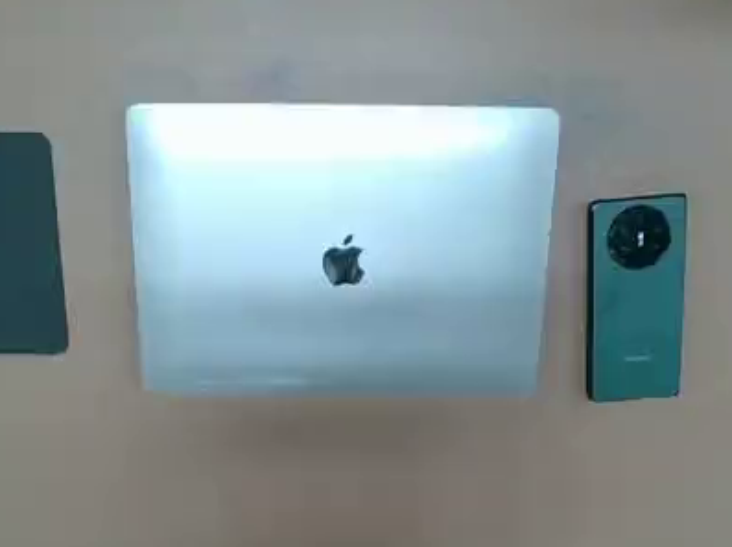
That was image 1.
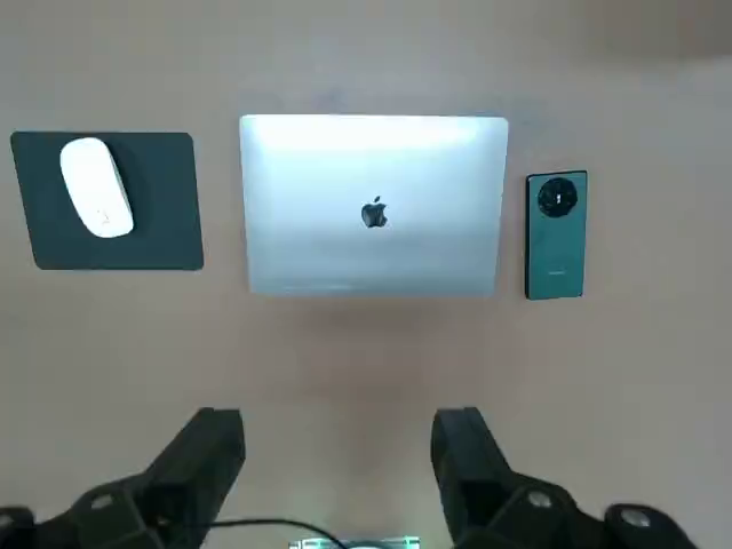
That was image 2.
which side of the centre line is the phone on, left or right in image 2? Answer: Right.
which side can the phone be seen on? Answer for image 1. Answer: Right.
